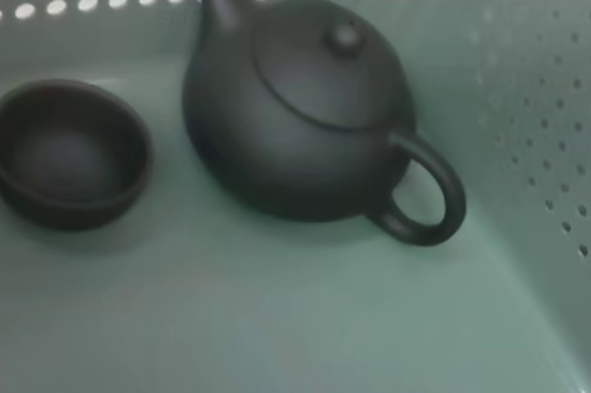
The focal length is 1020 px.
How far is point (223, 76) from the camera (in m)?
0.330
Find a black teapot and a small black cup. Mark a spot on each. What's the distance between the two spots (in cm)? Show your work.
Black teapot: at (298, 98), depth ≈ 32.9 cm
Small black cup: at (70, 157), depth ≈ 32.8 cm
Difference across the image ≈ 7.5 cm
Depth difference = 32.9 - 32.8 = 0.1 cm
Straight-line distance = √(difference across the image² + depth difference²) = √(7.5² + 0.1²) = 7.5 cm
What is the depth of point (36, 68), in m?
0.340
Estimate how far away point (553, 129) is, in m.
0.342
